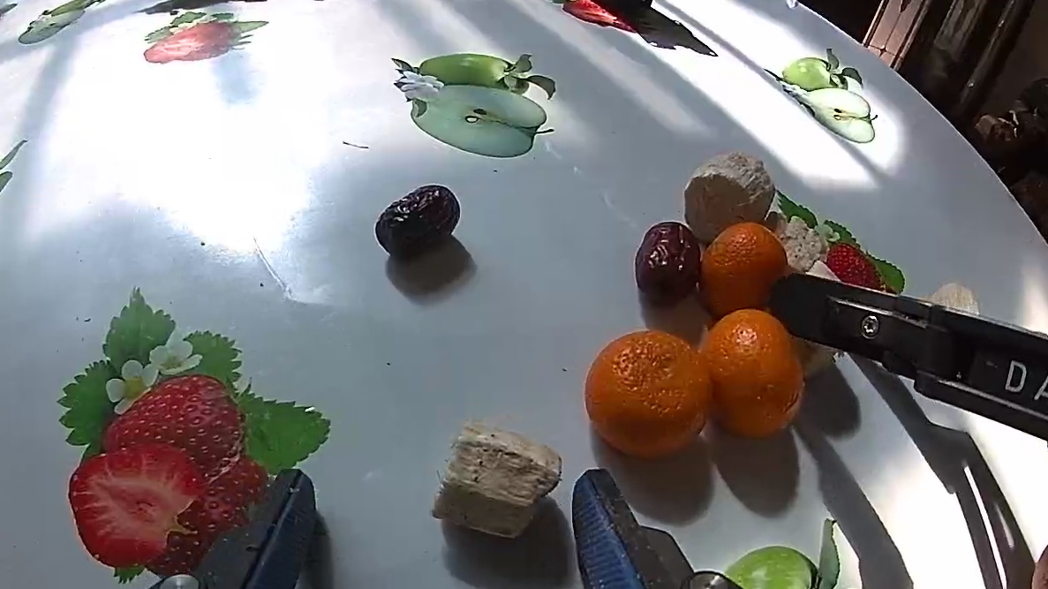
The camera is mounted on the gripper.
Operator: If the wrist rolled 180 degrees so the camera is upside down, would the red date at 668,260 show up to the left or right of the beige chunk?
Robot: Left
Operator: Counting the dark date at 418,220 and the red date at 668,260, how many lie further left in the image than the red date at 668,260: none or one?
Robot: One
Operator: Judging sizes from this photo as if everything were the same distance away, would you underestimate or overestimate the size of the dark date at 418,220 relative to the beige chunk?
Robot: Underestimate
Operator: Suppose a depth sensor read the dark date at 418,220 as exactly as far away as the beige chunk, and the reading for the beige chunk was accurate. Was the reading for the dark date at 418,220 too low or too high?
Robot: Too low
